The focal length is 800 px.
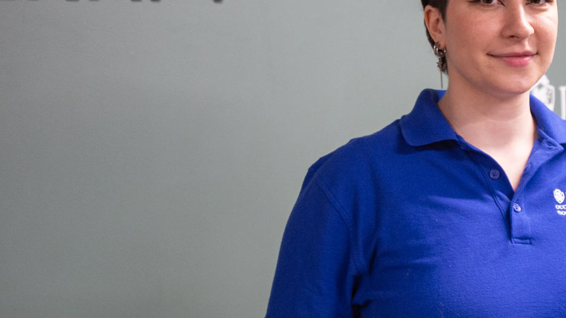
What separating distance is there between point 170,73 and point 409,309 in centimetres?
109

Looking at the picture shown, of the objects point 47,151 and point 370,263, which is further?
point 47,151

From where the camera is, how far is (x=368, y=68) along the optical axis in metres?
2.22

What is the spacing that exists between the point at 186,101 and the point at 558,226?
112 centimetres

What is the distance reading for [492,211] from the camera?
1.09 metres

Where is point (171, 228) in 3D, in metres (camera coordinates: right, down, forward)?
(-0.27, 0.17, 2.00)

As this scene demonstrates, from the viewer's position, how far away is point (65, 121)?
6.16 ft

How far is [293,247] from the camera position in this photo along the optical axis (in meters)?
1.14

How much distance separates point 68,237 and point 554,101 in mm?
1543

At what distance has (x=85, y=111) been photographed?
1.90m

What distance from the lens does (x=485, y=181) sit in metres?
1.12

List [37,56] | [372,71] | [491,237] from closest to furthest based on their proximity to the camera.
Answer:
[491,237] < [37,56] < [372,71]

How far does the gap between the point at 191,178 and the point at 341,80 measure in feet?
1.62

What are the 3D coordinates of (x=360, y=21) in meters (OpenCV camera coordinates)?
(0.22, -0.38, 2.19)

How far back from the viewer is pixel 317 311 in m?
1.12

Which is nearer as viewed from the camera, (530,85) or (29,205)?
(530,85)

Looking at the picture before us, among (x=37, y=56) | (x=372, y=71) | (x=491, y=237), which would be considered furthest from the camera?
(x=372, y=71)

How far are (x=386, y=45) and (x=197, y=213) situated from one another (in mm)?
713

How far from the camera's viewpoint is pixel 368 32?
221 centimetres

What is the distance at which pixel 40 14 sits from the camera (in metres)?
1.84

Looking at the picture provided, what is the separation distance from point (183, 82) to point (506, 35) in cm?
105

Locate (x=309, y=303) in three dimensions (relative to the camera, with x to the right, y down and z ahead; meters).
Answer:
(0.04, 0.20, 1.12)

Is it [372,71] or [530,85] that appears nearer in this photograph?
[530,85]
